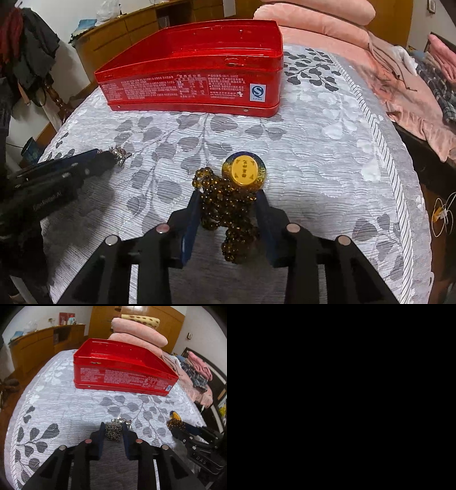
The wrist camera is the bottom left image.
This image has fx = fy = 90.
What's the z-distance of point [103, 460] from the camera? (Unit: cm) Answer in a sentence. The camera depth at point [103, 460] is 9.2 centimetres.
What's the z-distance of the leaf-patterned bedspread at [59, 405] from the camera? (Unit: cm) Answer in a sentence. The camera depth at the leaf-patterned bedspread at [59, 405] is 13.0 centimetres.
What's the z-distance of the red tin at [122, 368] from the camera? (Unit: cm) Answer in a sentence. The camera depth at the red tin at [122, 368] is 14.2 centimetres.
What's the z-distance of point [62, 406] from the camera? (Unit: cm) Answer in a sentence. The camera depth at point [62, 406] is 13.0 centimetres.
What's the z-distance of point [145, 430] from the camera? (Unit: cm) Answer in a sentence. The camera depth at point [145, 430] is 13.5 centimetres.
